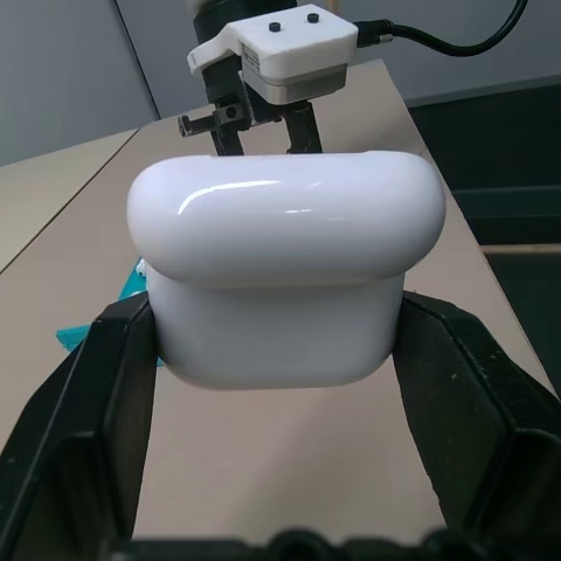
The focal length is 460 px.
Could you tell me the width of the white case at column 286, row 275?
4.6 cm

